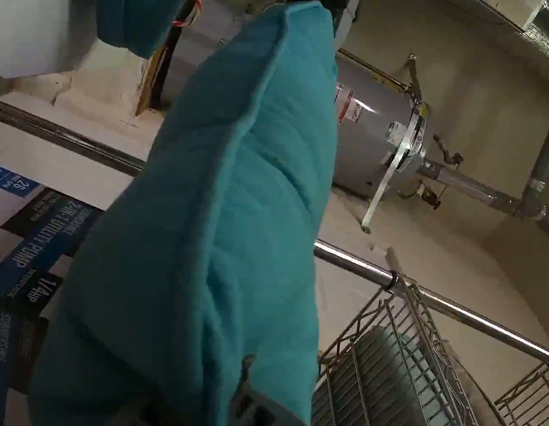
Of pixel (365, 394) and pixel (200, 30), which one is farther from the camera?
pixel (200, 30)
Estimate the distance between the camera and pixel (475, 232). Give it in m.
3.12
Is it pixel (399, 387) or pixel (120, 138) that's closer to the camera?
pixel (399, 387)
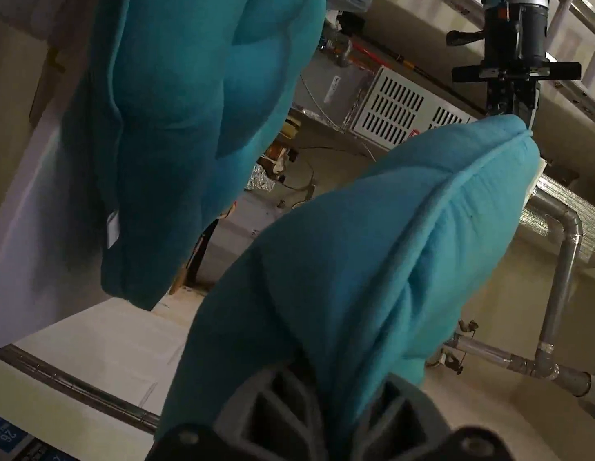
Estimate the distance between the camera and pixel (288, 164). Give it in m.
2.40
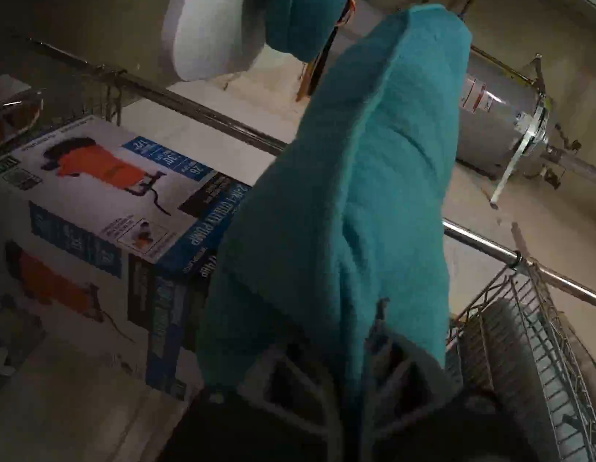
Estimate the distance between the camera and pixel (190, 224). Give it in m.
0.41
